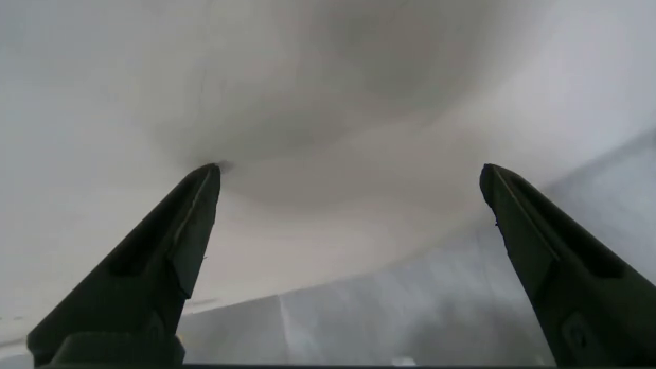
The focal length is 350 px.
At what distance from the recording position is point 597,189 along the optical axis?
54.8 centimetres

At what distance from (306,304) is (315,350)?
0.114 m

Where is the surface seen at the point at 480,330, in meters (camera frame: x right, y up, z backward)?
(0.284, -0.272, -0.648)

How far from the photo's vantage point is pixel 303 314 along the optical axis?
92.4 centimetres

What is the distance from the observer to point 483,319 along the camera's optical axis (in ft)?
2.122

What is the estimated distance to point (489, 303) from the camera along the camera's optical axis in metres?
0.642

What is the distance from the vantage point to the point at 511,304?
619 mm

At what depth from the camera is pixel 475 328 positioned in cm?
65.5

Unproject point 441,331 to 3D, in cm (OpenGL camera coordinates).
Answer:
(22.6, -29.4, -69.5)

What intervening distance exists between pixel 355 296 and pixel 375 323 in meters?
0.076

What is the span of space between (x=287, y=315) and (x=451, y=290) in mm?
470

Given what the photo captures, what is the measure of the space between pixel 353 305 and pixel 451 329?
236mm

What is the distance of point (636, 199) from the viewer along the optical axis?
52.1 cm

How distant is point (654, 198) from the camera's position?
509mm

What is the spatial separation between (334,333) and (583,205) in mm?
600

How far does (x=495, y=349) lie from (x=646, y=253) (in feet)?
0.933

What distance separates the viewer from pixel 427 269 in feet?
2.365

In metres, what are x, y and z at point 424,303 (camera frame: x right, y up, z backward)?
(0.199, -0.247, -0.721)
